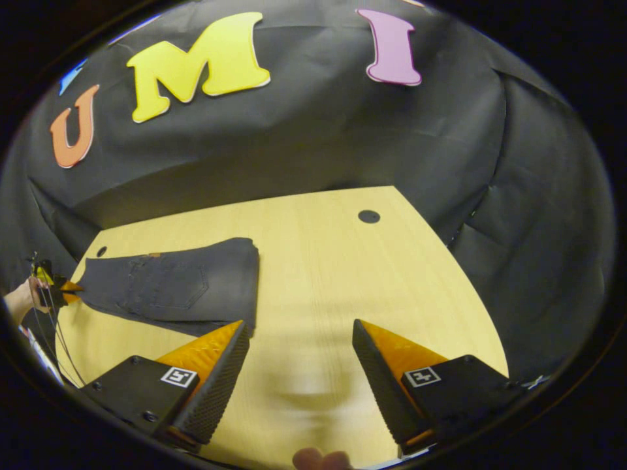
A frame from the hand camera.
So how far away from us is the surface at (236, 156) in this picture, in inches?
17.9 in.

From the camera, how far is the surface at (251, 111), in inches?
15.0 in.

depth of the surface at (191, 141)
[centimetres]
39.5 cm.

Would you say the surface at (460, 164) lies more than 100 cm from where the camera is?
No.

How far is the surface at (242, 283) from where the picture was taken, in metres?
0.328 m.

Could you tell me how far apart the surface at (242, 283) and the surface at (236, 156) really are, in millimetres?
344 mm.

